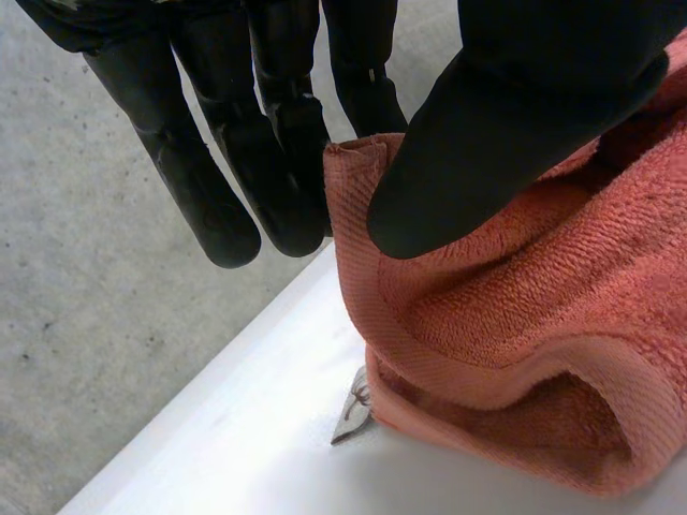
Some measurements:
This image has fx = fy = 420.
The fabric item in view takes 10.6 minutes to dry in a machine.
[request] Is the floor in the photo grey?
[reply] Yes, it is.
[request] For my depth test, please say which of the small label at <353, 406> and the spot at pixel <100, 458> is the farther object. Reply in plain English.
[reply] It would be the spot at pixel <100, 458>.
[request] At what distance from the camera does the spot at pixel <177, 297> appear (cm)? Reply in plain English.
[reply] It's roughly 59.6 cm from the lens.
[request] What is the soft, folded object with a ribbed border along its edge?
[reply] It is a towel.
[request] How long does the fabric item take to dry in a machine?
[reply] 10.6 minutes
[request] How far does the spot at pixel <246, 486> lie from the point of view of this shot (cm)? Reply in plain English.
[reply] 20.9 cm.
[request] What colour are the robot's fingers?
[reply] The robot's fingers are black.
